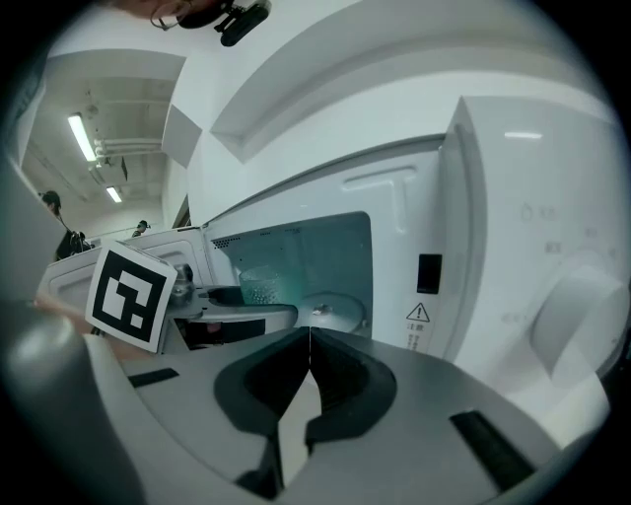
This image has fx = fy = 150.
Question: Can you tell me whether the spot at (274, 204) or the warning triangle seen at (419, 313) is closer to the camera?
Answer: The warning triangle seen at (419, 313).

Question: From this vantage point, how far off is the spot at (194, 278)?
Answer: 22.6 cm.

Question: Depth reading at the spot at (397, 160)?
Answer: 6.2 cm.

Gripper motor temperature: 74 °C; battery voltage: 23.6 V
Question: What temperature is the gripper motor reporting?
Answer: The gripper motor is reporting 74 °C.

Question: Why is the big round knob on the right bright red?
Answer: It isn't red; it's white.

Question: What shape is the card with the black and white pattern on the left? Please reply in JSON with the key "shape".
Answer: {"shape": "square"}

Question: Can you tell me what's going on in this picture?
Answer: A wide-angle view past a gripper's jaws shows an open white microwave with a lit interior, a patterned marker on the left and a room with ceiling lights behind.

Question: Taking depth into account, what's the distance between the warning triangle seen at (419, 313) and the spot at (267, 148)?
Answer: 63.7 cm.

